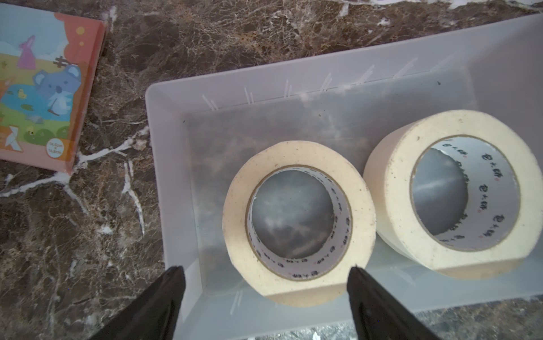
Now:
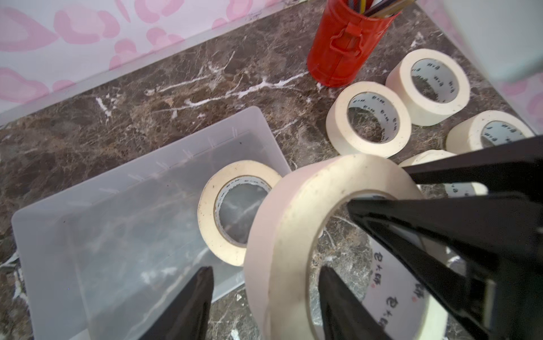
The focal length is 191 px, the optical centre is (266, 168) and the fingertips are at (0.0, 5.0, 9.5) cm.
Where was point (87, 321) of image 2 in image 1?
[198, 250]
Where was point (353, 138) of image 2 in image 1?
out of view
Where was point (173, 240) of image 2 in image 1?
[311, 193]
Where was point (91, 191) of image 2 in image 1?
[227, 88]
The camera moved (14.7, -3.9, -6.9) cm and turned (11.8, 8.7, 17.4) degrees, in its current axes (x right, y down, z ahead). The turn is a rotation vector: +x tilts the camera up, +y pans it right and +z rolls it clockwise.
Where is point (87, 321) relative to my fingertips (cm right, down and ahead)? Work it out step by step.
Same point in image 1: (198, 250)
Lens distortion: small
Corrected for the turn = (198, 250) rotated by (-11.8, -8.7, -17.4) degrees = (192, 335)
Parallax in x = 192 − 87 = 105 px
Pixels from centre = 192 − 266 = -74 px
Depth = (focal length × move right − pixels from centre × move ahead) ÷ parallax = (191 × 14.7 − (-74) × (-6.9)) ÷ 105 = (2807.7 − 510.6) ÷ 105 = 2297.1 ÷ 105 = 21.9 cm
Right of the camera ≈ -20.7 cm
Down from the camera ≈ 16.5 cm
Offset = (right, down, depth) − fingertips = (-20.7, 16.5, 21.9) − (0.0, 5.0, 9.5) = (-20.7, 11.5, 12.4) cm
Would the fingertips close on that exact spot? no
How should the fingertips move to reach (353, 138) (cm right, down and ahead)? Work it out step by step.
Same point in image 1: out of view, so can't triangulate
Estimated depth ≈ 26.4 cm
Right of the camera ≈ 12.1 cm
Down from the camera ≈ -3.9 cm
Offset = (right, down, depth) − fingertips = (12.1, -3.9, 26.4) − (0.0, 5.0, 9.5) = (12.1, -8.9, 16.9) cm
Would the fingertips close on that exact spot? no
